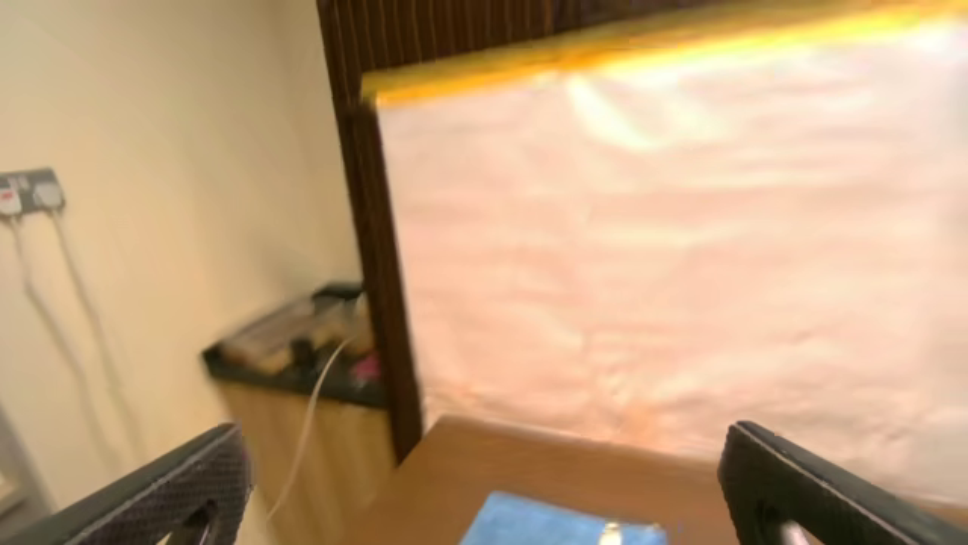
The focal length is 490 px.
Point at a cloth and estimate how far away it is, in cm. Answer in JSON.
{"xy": [516, 521], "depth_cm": 79.0}
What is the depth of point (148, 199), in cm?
136.1
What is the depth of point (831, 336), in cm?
71.9
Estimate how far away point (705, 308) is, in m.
0.780
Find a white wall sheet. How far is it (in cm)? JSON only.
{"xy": [684, 221], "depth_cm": 75.0}
